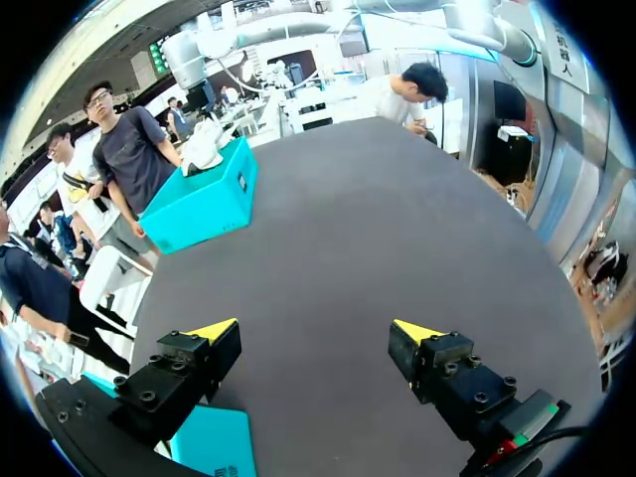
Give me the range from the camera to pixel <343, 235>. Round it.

About 41 centimeters from the camera.

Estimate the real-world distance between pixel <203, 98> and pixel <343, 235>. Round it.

I'd say 57 centimeters.

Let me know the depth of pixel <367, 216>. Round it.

43 centimeters, roughly.

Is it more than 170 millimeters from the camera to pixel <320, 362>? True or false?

true

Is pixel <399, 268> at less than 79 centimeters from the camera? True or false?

true

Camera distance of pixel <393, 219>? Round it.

It's 41 centimeters away.

